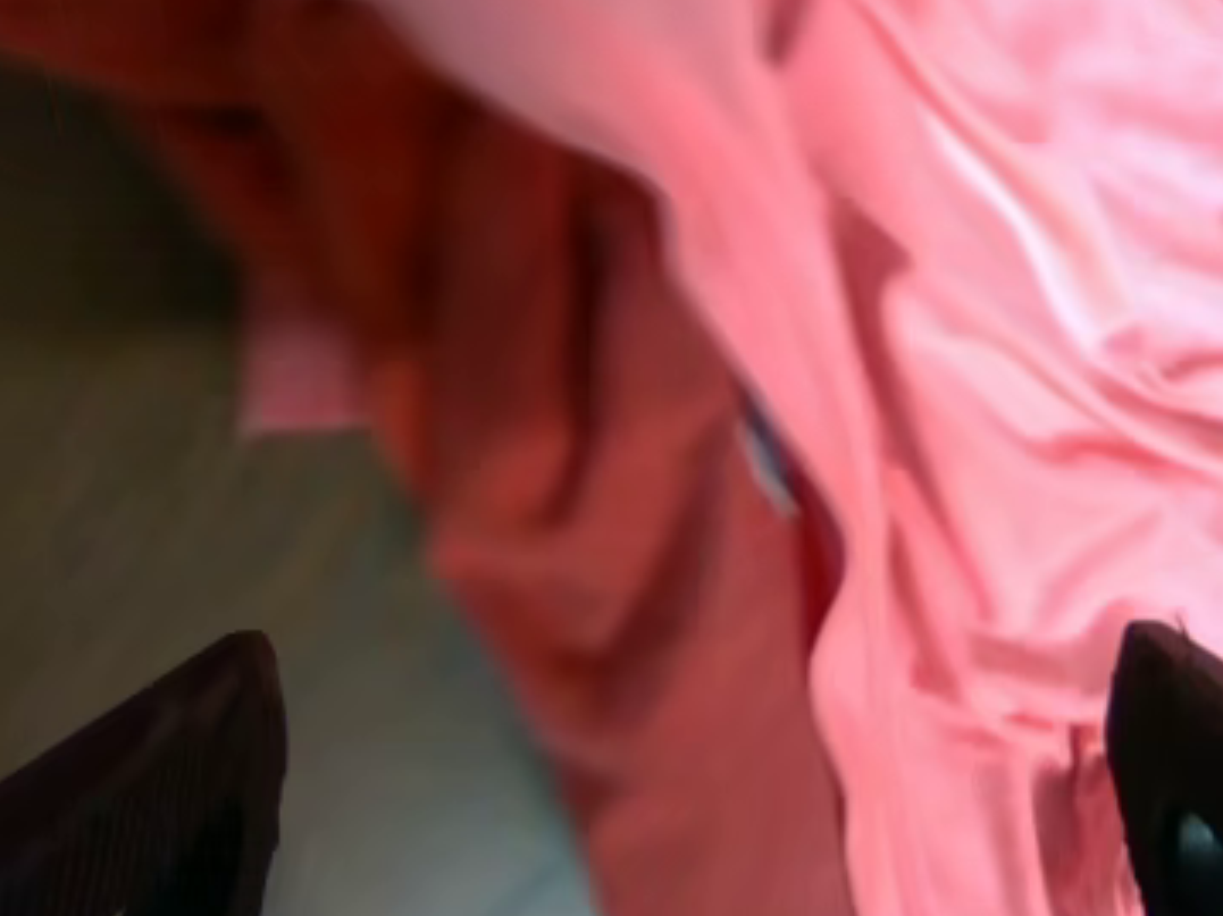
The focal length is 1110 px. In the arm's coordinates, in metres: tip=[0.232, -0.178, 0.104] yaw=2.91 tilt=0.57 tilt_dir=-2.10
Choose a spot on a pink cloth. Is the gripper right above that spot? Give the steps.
Pink cloth: pixel (1211, 246)
Going straight down, the gripper lands at: (588, 583)
Offset right in the picture: about 0.124 m
Offset up in the picture: about 0.063 m
Picture right, in the arm's axes = (cos(yaw), sin(yaw)) = (cos(2.91), sin(2.91)) = (-0.973, 0.230)
Picture up, in the arm's axes = (-sin(yaw), cos(yaw)) = (-0.230, -0.973)
Move = offset right * picture right + offset up * picture up = 0.124 * (-0.973, 0.230) + 0.063 * (-0.230, -0.973) = (-0.135, -0.033) m
Target = tip + move = (0.232, -0.178) + (-0.135, -0.033) = (0.097, -0.211) m
Length of the move = sqrt((-0.135)^2 + (-0.033)^2) = 0.139 m
Lined up (within 0.02 m)? 0.139 >= 0.02, so no
